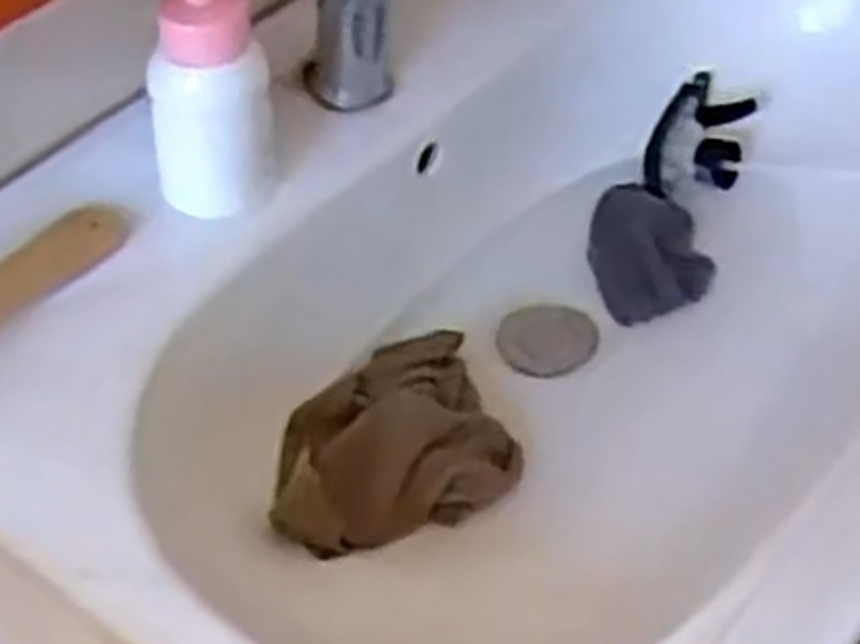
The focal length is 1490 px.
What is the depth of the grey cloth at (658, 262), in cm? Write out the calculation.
Edge pixels: (611, 187), (672, 312)
True size ~ 8.7 cm
Size in the image = sqrt((672 - 611)**2 + (312 - 187)**2) = 139 px
Distance = focal length * true size / size in the image = 1490 * 8.7 / 139 = 93.3 cm
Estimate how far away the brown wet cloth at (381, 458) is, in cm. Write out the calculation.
Edge pixels: (271, 528), (491, 414)
True size ~ 13.7 cm
Size in the image = sqrt((491 - 271)**2 + (528 - 414)**2) = 248 px
Distance = focal length * true size / size in the image = 1490 * 13.7 / 248 = 82.3 cm
